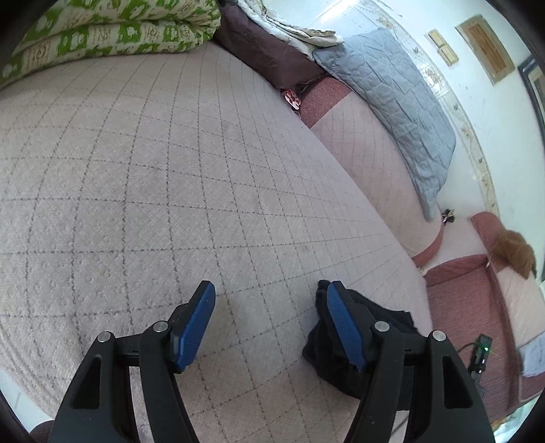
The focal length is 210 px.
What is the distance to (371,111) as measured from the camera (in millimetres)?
518

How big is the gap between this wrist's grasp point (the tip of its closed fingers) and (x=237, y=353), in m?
0.05

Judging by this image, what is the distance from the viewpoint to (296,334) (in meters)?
0.16

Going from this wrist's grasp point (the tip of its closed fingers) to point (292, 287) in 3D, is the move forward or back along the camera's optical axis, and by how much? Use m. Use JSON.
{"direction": "forward", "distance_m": 0.060}

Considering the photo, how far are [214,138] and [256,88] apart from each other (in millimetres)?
291

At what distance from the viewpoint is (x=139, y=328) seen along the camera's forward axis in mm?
87

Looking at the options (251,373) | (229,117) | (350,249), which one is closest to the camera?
(251,373)

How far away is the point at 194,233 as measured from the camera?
5.71 inches

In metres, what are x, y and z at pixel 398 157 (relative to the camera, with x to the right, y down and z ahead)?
(0.406, -0.228, 0.552)

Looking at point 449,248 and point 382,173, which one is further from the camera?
point 449,248

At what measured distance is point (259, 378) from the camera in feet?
0.39

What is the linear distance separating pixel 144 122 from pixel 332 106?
0.53 meters

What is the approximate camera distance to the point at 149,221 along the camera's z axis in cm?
12.3

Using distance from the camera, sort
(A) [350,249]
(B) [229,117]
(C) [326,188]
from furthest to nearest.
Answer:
(C) [326,188], (A) [350,249], (B) [229,117]

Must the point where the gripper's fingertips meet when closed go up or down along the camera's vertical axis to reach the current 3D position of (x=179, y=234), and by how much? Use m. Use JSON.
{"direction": "up", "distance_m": 0.030}

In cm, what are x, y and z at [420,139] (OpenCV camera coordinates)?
(45.4, -26.9, 47.4)

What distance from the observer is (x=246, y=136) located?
0.27 m

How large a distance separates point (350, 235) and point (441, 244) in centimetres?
70.0

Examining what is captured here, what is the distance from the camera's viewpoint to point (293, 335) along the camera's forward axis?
6.28 inches

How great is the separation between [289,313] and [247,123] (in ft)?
0.88

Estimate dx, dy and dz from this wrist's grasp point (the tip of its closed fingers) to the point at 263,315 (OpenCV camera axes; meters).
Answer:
(-0.006, 0.031, 0.020)

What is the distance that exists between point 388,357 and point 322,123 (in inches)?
24.07

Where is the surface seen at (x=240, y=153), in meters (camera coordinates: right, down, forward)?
(-0.037, -0.091, 0.239)

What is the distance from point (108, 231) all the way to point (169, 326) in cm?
7.4

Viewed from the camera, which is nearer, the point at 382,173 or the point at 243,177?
the point at 243,177

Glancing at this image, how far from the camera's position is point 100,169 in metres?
0.11

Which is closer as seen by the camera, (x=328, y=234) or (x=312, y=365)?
(x=312, y=365)
